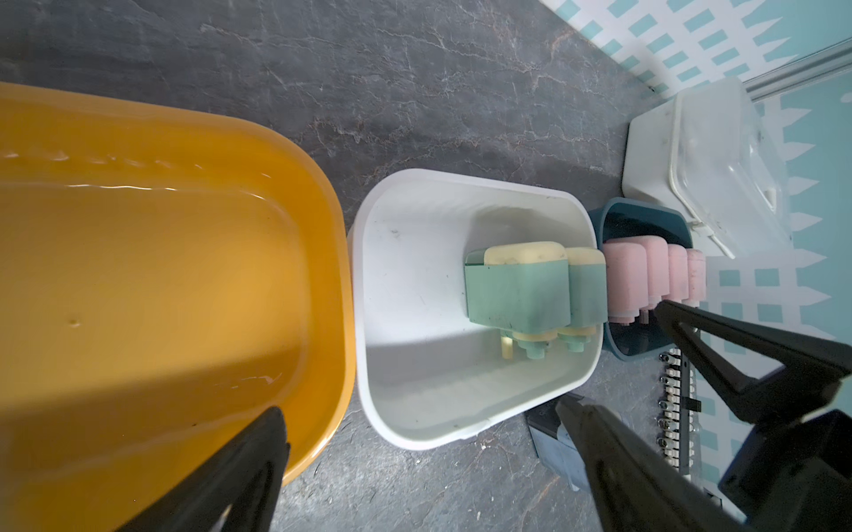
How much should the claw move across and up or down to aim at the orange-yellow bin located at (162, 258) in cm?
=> 15.1 cm to the left and 1.2 cm up
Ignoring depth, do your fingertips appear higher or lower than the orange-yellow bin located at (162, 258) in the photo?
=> lower
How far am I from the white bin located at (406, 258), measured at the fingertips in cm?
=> 16.4 cm
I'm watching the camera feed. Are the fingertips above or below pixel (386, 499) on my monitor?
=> above
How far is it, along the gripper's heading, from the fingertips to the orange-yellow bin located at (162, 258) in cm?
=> 8.7 cm
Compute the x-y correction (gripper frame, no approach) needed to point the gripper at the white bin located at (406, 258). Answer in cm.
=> 2.0 cm to the left and 2.5 cm down
